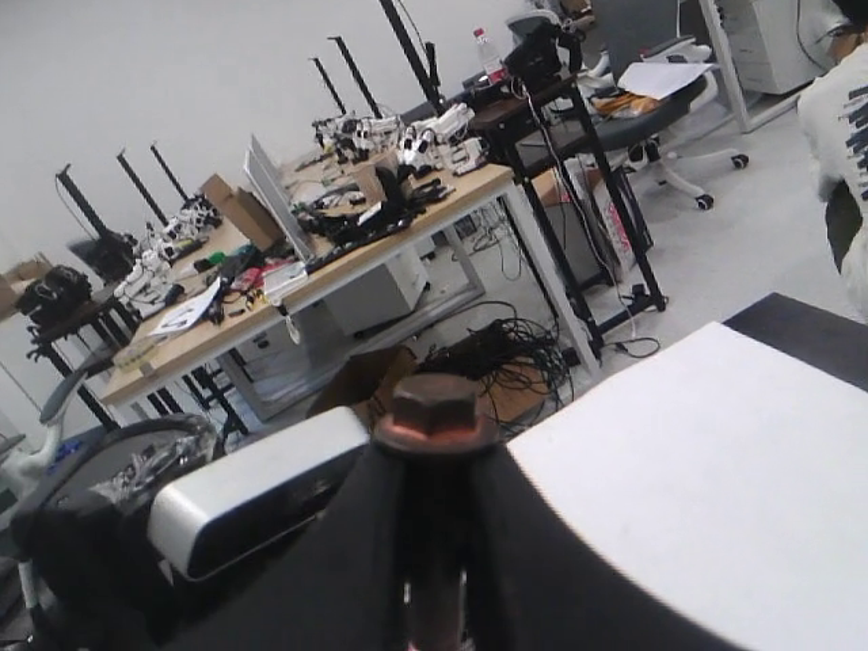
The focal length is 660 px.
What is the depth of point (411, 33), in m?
2.003
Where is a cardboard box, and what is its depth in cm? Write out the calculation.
Location: (239, 206)
Endpoints: (210, 177), (274, 241)
Span in pixels = √((274 - 210)² + (241 - 177)²) = 91 px
Real span ≈ 27.2 cm
Depth = focal length × real span / span in pixels = 660 × 27.2 / 91 = 197.3 cm
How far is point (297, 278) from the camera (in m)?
1.761
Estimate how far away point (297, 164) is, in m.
4.130
